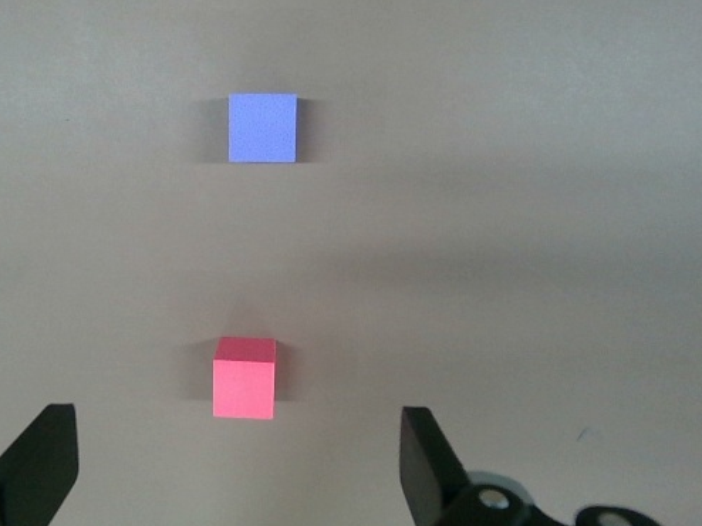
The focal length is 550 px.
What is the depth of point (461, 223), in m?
0.568
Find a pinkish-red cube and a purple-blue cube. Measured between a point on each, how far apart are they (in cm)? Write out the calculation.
Pinkish-red cube: at (245, 360), depth ≈ 54.8 cm
Purple-blue cube: at (260, 118), depth ≈ 49.4 cm
Offset in the image plane ≈ 23.0 cm
Depth offset = 54.8 − 49.4 = 5.4 cm
Distance = √(offset in the image plane² + depth offset²) = √(23.0² + 5.4²) = 23.6 cm
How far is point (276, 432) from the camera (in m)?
0.619
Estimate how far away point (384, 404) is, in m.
0.608
